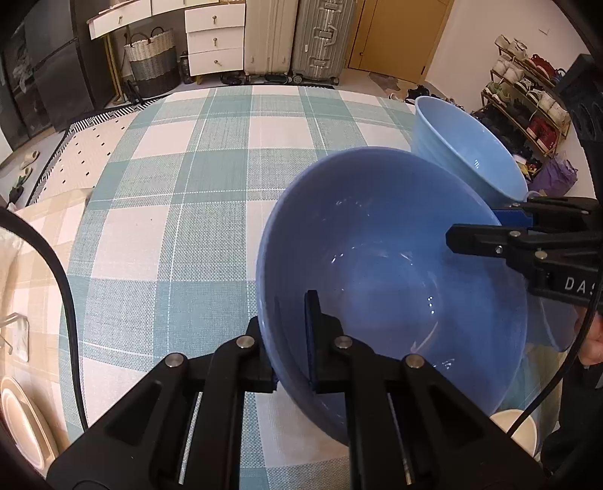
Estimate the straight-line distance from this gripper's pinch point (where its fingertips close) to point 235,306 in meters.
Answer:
0.08

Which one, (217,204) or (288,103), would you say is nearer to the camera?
(217,204)

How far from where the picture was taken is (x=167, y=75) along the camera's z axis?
131.7 cm

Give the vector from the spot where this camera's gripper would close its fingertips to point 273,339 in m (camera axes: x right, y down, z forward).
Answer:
(-0.008, 0.003, -0.053)

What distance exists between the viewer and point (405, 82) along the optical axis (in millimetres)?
2139

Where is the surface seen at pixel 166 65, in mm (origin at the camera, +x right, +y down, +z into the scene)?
(-1027, -1351, 1244)

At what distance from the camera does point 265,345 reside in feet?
0.25

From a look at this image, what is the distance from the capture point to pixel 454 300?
16.8 cm

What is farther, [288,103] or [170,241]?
[288,103]

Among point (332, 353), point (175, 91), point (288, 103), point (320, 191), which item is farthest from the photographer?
point (175, 91)

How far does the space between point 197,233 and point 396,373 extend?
0.695 ft

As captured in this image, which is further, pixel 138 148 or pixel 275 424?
pixel 138 148

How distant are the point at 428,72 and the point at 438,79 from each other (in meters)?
0.21

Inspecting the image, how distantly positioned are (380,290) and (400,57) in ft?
9.65

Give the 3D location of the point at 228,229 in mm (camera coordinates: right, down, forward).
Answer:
(-68, -5, 226)

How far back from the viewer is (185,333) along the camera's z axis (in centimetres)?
17.0

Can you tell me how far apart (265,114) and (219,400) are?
0.38 meters

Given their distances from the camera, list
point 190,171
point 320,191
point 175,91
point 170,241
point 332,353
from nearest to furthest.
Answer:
point 332,353 < point 320,191 < point 170,241 < point 190,171 < point 175,91

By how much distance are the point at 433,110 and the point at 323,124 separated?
179mm

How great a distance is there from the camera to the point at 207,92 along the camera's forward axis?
0.37 metres

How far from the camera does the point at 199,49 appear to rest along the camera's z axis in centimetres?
118.7

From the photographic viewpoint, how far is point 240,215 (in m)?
0.24

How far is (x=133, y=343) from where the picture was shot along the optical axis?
6.07 inches

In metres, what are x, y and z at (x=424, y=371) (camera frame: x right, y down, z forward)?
(0.043, 0.046, 0.058)

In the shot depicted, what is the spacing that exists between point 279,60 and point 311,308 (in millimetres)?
1909

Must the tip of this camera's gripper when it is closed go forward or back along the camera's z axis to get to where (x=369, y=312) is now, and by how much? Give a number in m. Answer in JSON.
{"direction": "forward", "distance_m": 0.037}

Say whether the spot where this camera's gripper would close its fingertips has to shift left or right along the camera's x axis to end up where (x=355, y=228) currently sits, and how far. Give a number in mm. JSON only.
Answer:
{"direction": "right", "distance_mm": 46}
